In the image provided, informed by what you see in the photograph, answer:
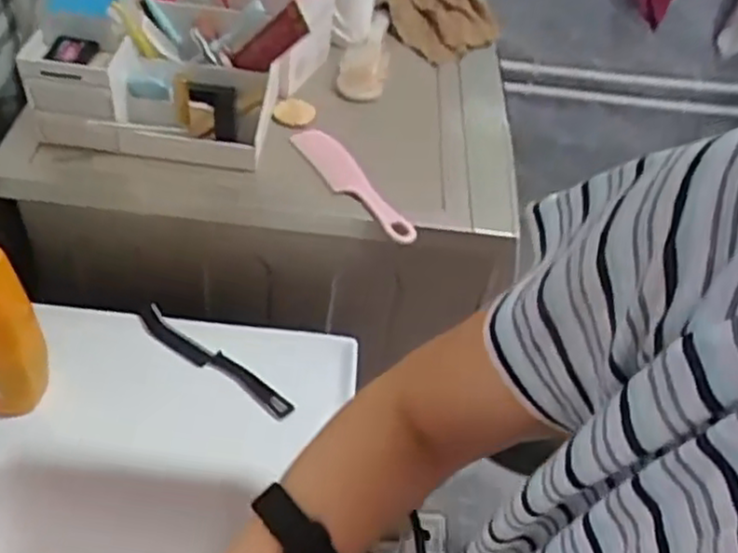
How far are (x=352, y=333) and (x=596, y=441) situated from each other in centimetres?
55.1

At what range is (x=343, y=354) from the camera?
2.597ft

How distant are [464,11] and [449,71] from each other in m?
0.099

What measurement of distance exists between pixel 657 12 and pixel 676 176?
1.977 meters

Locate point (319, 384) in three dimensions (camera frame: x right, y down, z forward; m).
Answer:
(-0.054, 0.117, 0.760)

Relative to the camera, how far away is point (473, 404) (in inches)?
16.14

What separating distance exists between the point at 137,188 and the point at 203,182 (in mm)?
76

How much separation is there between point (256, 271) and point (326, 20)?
0.358 meters

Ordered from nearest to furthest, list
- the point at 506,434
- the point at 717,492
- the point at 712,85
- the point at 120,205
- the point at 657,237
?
the point at 717,492, the point at 657,237, the point at 506,434, the point at 120,205, the point at 712,85

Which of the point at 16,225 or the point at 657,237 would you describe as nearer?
the point at 657,237

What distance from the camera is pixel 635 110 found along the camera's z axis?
2171 millimetres

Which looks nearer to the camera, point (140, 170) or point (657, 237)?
point (657, 237)

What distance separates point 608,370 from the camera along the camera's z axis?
0.294 metres

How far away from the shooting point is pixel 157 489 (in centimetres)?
70.5

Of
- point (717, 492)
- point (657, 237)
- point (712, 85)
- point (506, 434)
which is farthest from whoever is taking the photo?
point (712, 85)

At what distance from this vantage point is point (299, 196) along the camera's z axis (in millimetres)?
780

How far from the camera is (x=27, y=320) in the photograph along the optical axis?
25.12 inches

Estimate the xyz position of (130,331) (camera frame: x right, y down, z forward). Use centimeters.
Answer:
(-26.6, 6.2, 77.5)

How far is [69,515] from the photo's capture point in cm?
69.3

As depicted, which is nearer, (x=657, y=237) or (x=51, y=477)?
(x=657, y=237)

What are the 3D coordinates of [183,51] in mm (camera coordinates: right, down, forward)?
(-216, -261, 807)

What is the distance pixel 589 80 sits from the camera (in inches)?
81.58

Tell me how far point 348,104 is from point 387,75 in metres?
0.068
